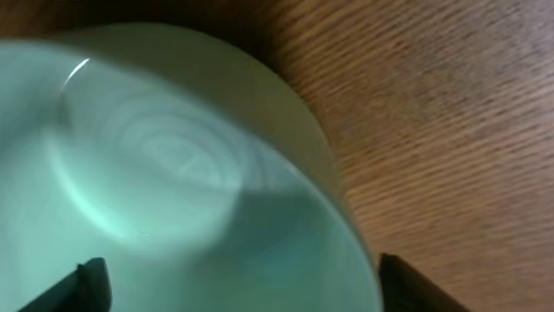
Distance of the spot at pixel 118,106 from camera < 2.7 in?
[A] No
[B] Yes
A
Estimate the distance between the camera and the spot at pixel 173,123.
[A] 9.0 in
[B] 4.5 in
B
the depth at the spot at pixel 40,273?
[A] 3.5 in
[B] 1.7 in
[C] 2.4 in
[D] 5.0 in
D
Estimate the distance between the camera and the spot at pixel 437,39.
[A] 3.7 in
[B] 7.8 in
A
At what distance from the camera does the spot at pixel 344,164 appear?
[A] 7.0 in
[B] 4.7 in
B
